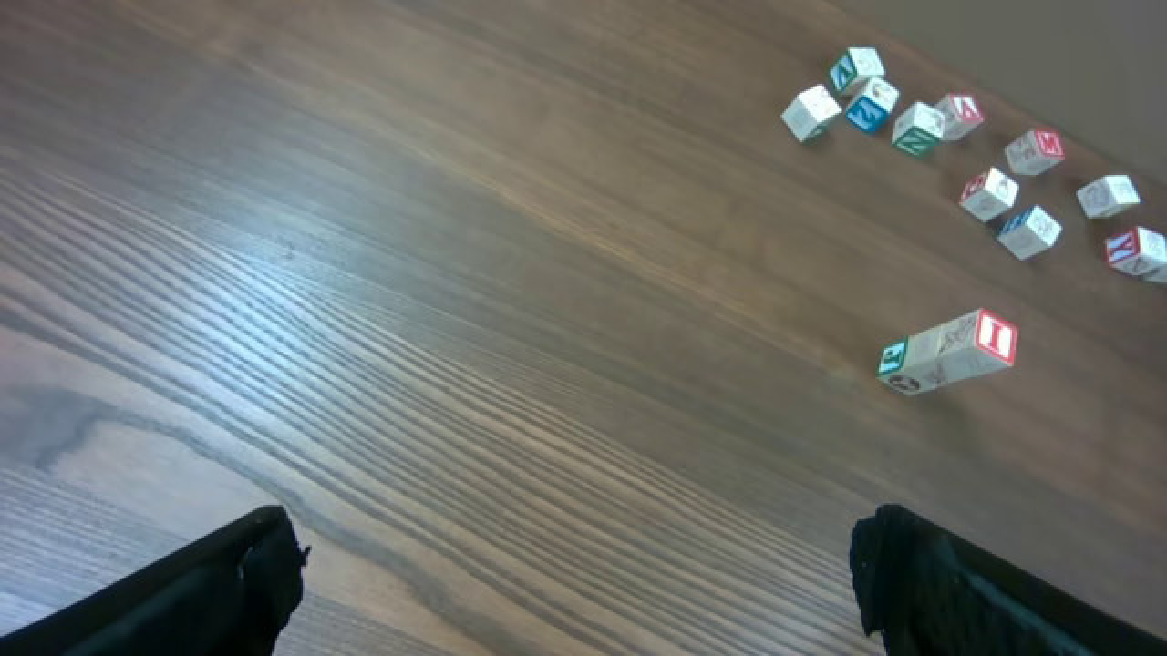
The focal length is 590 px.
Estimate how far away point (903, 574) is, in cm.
8.5
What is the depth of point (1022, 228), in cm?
51.6
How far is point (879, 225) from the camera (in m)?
0.51
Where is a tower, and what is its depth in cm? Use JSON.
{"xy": [950, 350], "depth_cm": 38.4}
